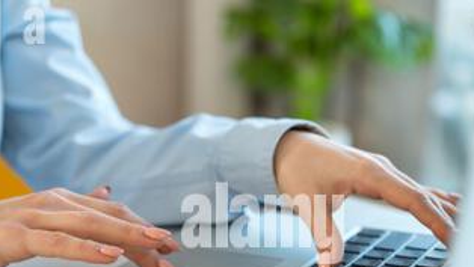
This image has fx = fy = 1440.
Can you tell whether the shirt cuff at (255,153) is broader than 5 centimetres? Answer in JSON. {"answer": true}
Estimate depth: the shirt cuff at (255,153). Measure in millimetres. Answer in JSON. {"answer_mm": 1169}
